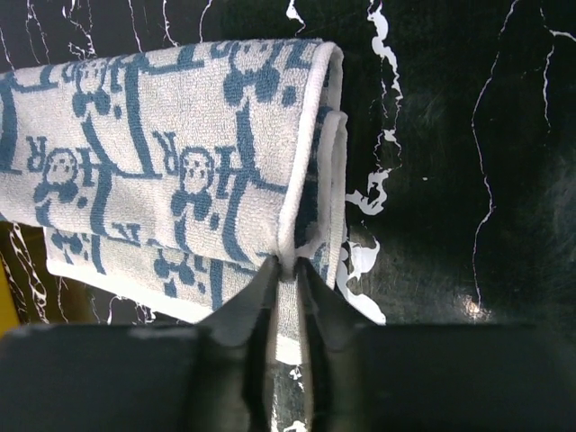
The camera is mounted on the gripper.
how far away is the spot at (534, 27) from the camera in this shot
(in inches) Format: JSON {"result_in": 4.8}
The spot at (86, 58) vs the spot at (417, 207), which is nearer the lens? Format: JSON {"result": "spot at (417, 207)"}
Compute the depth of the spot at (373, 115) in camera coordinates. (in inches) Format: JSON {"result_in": 6.1}
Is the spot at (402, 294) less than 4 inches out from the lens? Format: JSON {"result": false}
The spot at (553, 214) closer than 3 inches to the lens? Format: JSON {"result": false}
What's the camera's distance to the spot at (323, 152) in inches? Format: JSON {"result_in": 5.6}
